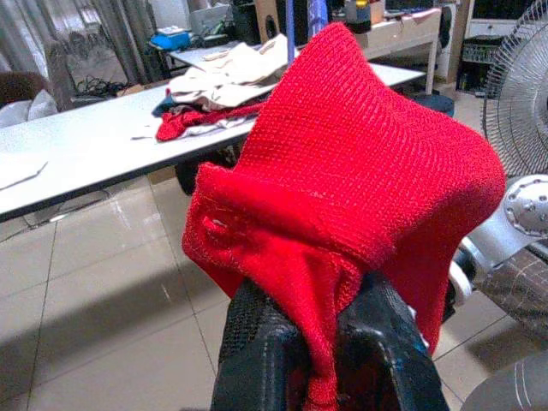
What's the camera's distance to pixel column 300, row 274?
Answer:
6.3 centimetres
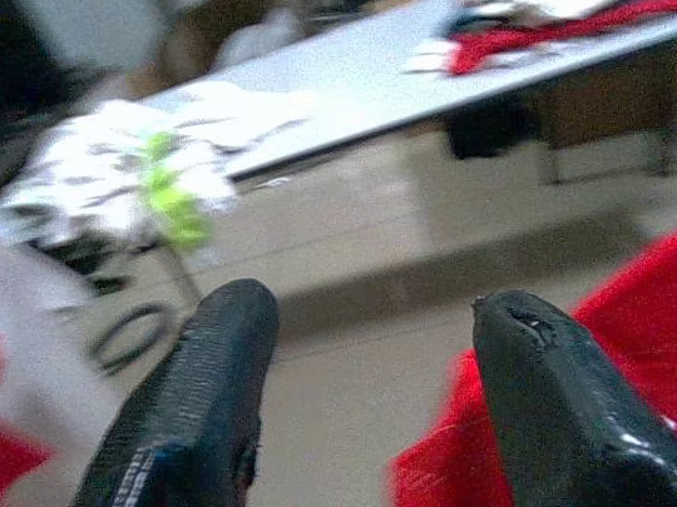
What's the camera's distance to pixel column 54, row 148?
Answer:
88.0 centimetres
